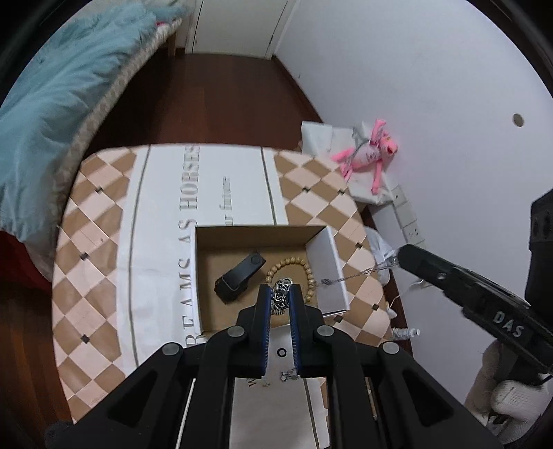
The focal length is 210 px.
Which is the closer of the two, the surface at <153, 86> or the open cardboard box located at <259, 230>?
the open cardboard box located at <259, 230>
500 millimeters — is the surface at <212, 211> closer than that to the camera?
yes
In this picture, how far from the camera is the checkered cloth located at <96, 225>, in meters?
0.240 meters
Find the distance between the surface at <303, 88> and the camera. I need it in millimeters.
1352 millimeters
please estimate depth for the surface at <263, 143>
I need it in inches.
42.3 inches
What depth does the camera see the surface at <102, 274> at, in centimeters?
21.8 centimeters
